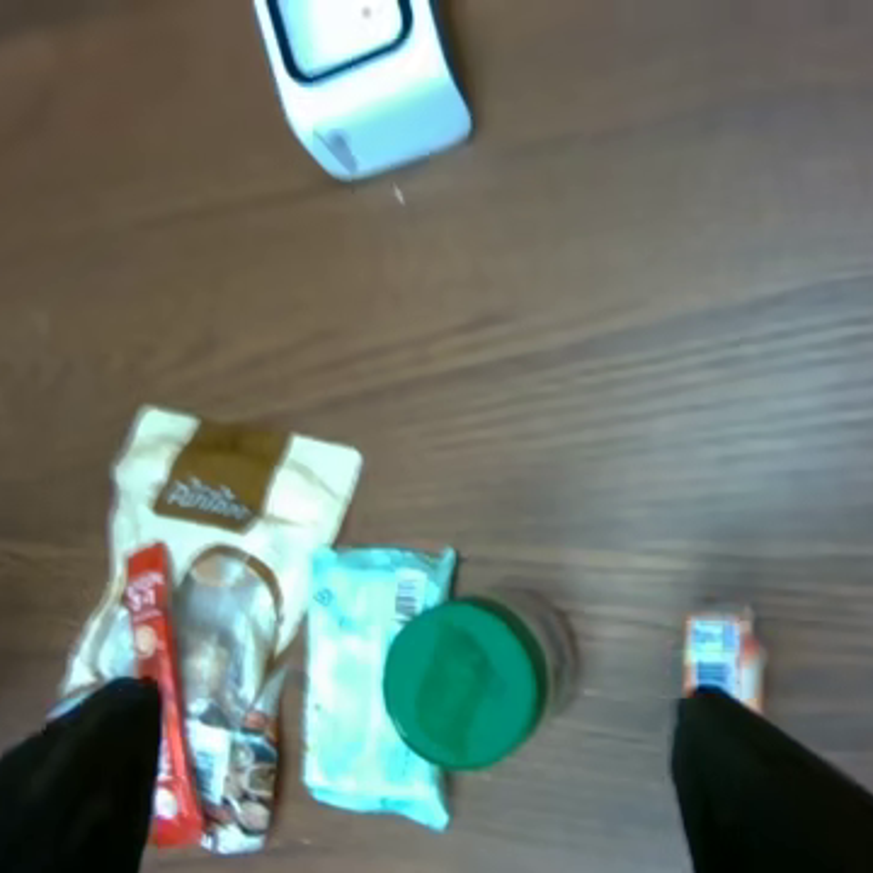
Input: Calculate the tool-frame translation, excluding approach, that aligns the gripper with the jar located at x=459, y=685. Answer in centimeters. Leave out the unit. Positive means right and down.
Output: (1.3, 15.0)
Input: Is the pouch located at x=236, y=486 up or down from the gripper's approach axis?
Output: down
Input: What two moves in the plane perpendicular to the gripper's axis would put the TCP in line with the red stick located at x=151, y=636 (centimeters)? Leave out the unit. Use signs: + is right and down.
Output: (-15.0, 20.8)
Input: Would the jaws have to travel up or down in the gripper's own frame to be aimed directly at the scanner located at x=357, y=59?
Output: up
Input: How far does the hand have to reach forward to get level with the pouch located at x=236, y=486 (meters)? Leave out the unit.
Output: 0.314
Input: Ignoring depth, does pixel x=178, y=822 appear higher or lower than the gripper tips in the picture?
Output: Lower
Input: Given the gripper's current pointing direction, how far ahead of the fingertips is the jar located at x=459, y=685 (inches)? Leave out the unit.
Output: 6.7
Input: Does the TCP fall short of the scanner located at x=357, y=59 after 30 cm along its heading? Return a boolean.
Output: True
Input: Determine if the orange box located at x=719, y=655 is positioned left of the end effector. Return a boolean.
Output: False
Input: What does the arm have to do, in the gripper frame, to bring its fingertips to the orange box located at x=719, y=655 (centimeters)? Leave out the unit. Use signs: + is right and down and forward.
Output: (11.4, 13.5, 17.1)
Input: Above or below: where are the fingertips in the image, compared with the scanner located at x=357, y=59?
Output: Below
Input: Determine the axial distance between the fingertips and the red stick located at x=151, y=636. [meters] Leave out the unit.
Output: 0.271
